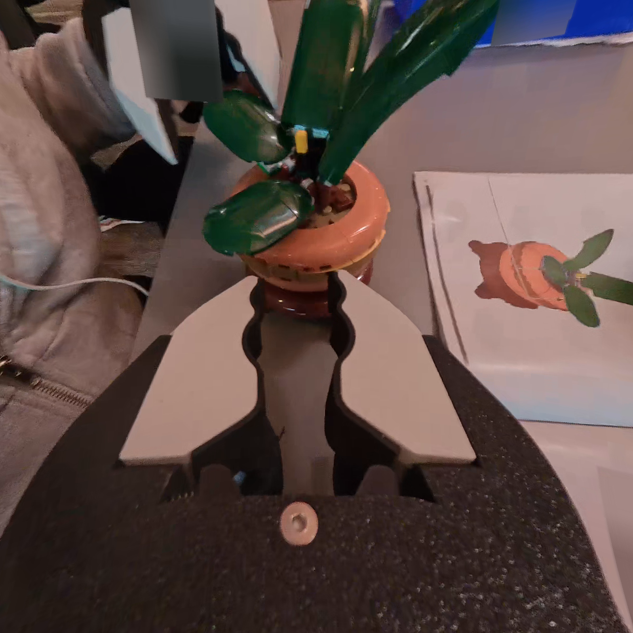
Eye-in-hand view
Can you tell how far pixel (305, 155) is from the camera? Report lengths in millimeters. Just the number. 139
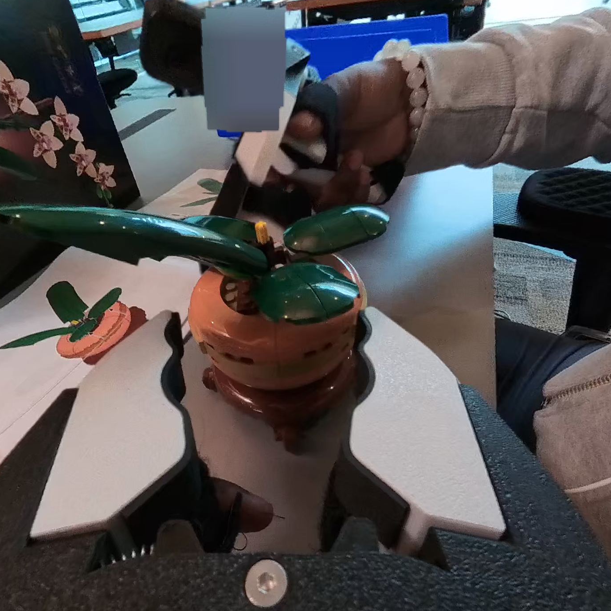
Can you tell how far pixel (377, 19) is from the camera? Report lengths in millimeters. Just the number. 1666
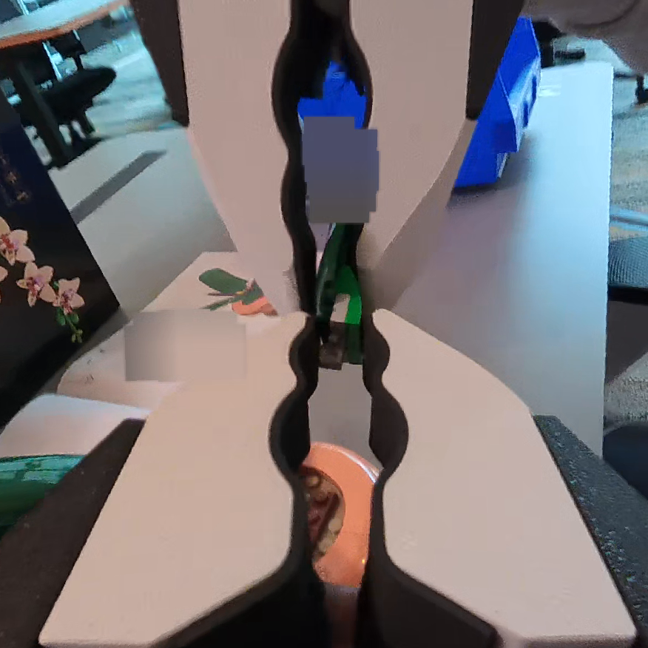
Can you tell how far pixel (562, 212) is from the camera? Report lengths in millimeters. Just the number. 458
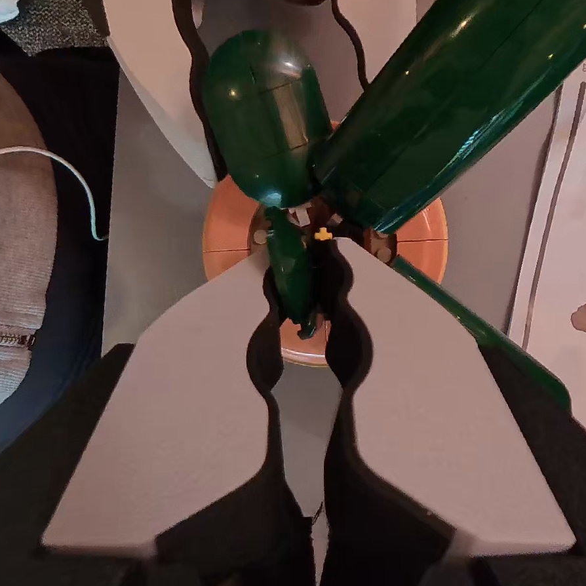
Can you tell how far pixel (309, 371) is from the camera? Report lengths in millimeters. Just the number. 248
